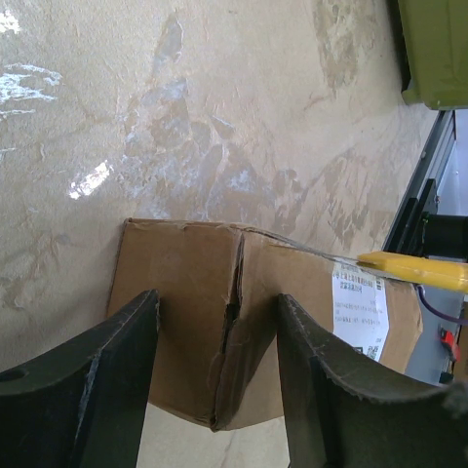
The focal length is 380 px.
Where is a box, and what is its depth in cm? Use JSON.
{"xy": [220, 275], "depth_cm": 13.3}
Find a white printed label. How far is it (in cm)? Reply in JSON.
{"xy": [359, 292], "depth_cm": 21.0}
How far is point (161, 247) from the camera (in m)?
0.15
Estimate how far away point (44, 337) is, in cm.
15.1
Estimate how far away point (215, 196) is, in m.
0.22
